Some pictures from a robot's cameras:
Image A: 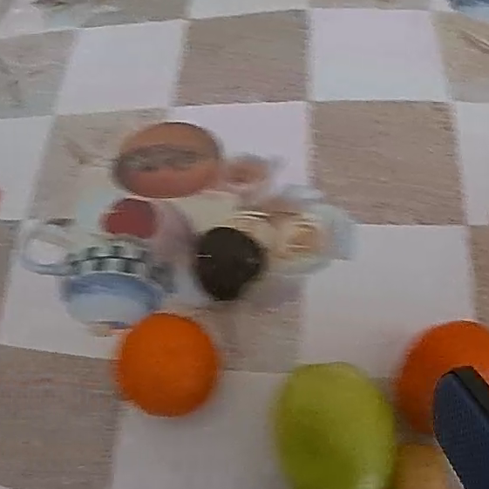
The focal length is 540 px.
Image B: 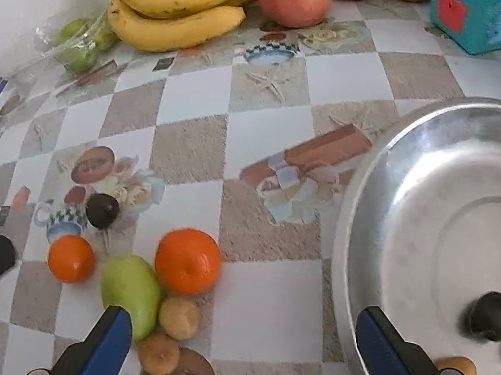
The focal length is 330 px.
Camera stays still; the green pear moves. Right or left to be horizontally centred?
right
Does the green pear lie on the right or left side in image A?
right
